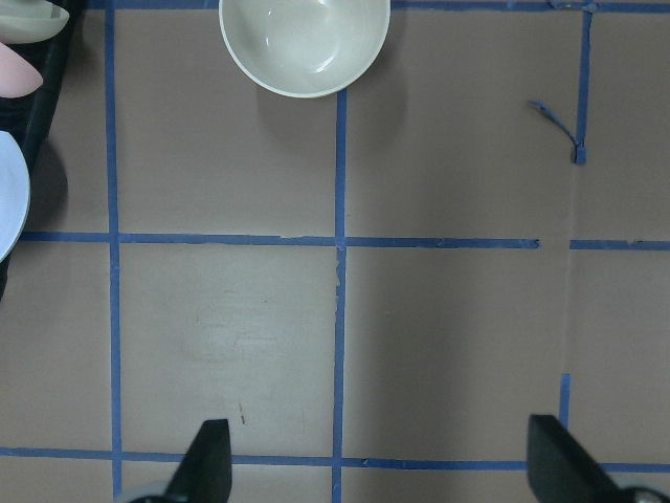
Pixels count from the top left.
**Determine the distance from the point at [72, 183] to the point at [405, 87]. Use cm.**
36.3 cm or so.

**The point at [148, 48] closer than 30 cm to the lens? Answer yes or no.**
no

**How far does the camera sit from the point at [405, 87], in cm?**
Maybe 49.4 cm.

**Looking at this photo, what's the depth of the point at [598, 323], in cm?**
Looks like 50.8 cm.

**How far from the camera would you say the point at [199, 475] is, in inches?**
Looks like 4.6 in.

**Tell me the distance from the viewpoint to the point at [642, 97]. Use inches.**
Estimated at 19.3 in.

